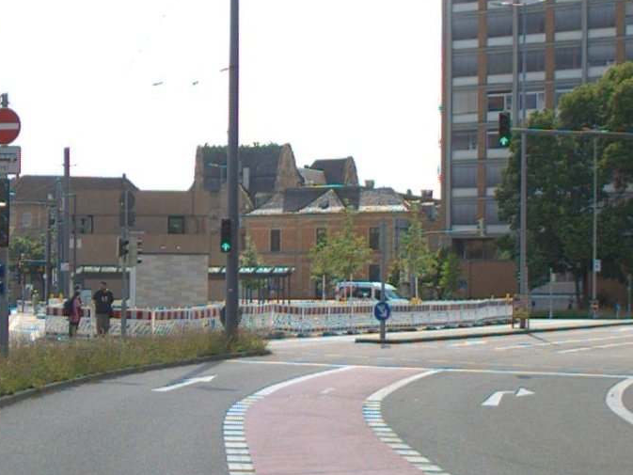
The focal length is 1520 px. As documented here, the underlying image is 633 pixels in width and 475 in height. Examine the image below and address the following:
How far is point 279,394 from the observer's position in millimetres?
24689

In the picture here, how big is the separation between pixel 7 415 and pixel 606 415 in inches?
348

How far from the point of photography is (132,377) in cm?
2816

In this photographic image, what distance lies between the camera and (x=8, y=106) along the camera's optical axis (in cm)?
2469

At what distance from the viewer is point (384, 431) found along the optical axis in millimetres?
18904

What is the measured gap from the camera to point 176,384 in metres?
26.4

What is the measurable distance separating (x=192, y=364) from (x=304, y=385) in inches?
248

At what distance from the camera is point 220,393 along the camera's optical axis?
80.0 ft

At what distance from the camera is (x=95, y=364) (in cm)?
2712

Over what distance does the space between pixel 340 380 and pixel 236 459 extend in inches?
555

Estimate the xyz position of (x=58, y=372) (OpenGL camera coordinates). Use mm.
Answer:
(-4258, -2147, -24903)

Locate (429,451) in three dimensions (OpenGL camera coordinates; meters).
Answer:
(1.20, -2.19, -16.52)

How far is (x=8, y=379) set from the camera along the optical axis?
69.1ft

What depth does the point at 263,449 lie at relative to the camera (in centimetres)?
1618

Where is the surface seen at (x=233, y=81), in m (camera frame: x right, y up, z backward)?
(-2.09, 3.75, -38.56)
